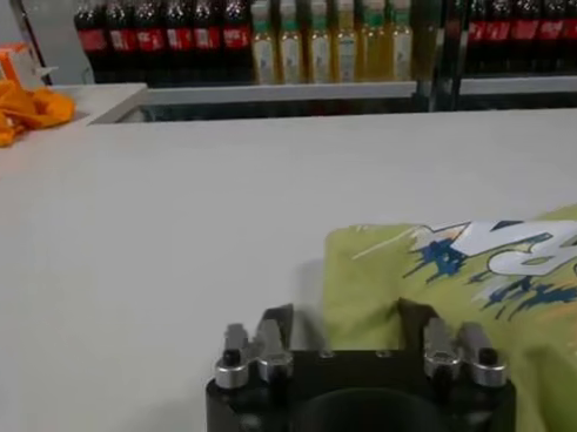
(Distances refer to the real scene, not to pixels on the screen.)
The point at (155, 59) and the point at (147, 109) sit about 31.3 cm from each other.
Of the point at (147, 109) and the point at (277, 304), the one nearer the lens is the point at (277, 304).
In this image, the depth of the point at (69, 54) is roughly 108.6 cm.
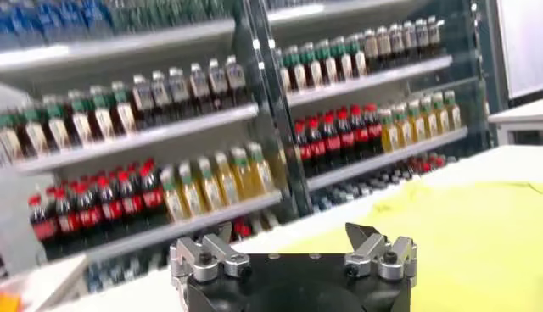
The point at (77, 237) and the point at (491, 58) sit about 280.9 cm from each other.
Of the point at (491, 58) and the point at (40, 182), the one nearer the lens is the point at (40, 182).
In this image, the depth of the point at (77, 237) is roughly 98.3 cm.
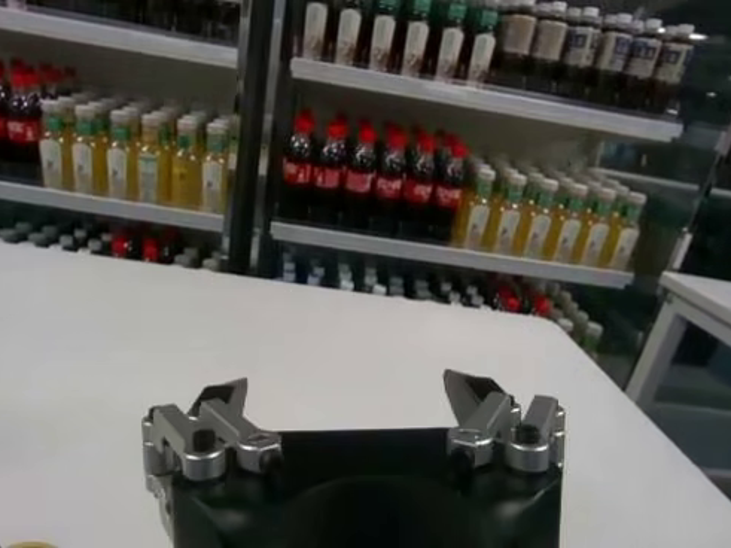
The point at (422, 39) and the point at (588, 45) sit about 35.8 cm from each other.
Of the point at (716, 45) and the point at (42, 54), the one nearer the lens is the point at (716, 45).
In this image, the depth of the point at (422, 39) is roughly 105.9 cm.
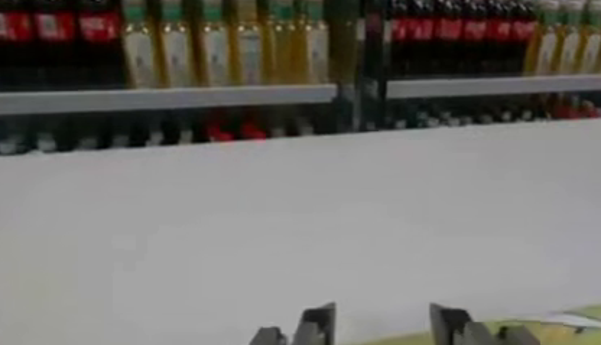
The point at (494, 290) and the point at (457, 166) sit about 21.7 cm from each other.
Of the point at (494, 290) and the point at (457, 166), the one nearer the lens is the point at (494, 290).
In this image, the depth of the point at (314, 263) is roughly 35.1 cm.
